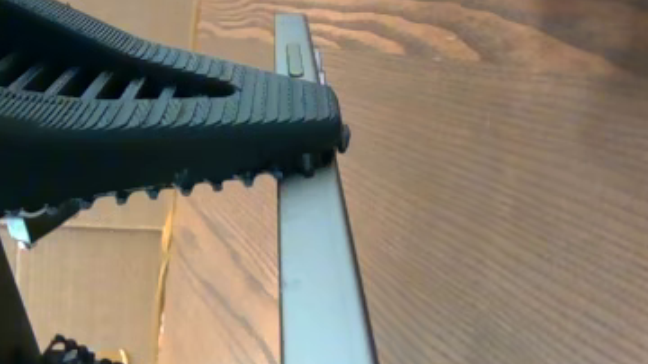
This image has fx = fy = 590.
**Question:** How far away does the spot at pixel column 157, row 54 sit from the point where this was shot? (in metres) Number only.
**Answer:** 0.083

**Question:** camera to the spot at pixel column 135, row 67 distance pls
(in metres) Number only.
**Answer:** 0.082

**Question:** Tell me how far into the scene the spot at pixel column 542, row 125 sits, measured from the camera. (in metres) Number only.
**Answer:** 0.229

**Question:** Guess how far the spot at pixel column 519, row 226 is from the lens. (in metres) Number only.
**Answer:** 0.235

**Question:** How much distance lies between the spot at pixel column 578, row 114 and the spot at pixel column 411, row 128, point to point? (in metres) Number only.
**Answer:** 0.102

